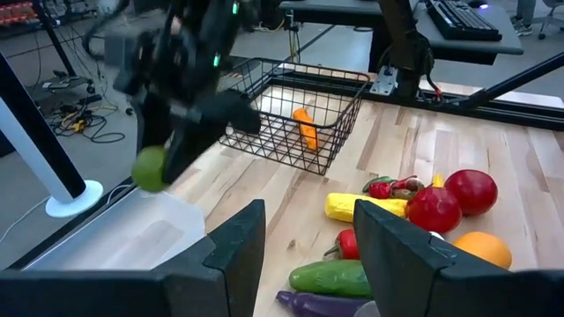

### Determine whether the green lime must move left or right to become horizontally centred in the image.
Right

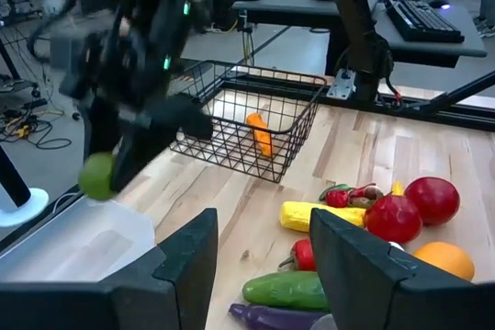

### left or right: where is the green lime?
Left

